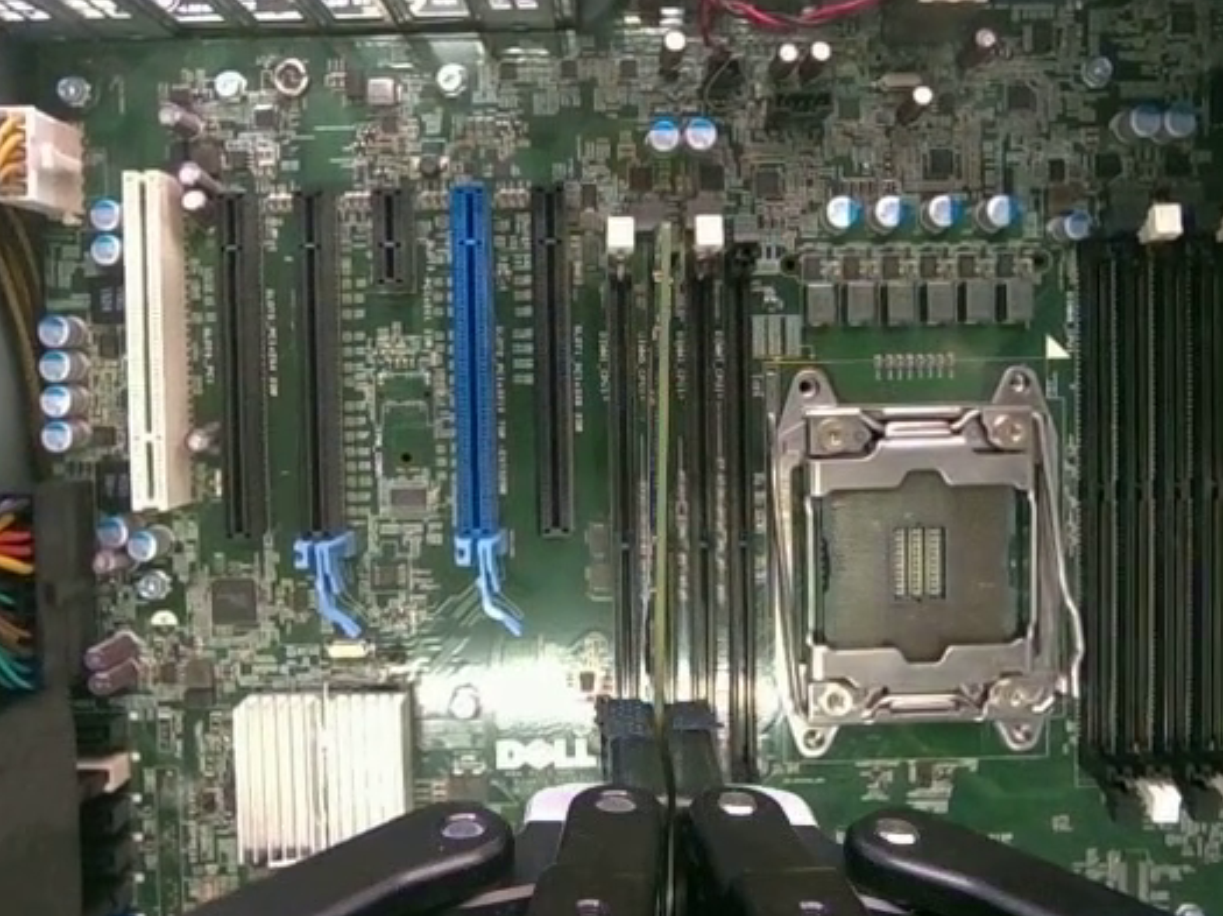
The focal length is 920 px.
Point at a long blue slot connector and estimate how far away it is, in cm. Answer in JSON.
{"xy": [467, 381], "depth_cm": 23.7}
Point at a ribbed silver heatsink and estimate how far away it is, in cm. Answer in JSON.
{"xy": [322, 761], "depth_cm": 23.6}
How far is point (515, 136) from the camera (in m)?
0.24
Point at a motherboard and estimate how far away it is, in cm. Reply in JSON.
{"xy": [404, 520], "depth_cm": 24.5}
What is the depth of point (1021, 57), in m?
0.24
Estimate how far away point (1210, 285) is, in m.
0.24
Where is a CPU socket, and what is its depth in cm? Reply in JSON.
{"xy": [916, 562], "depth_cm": 24.2}
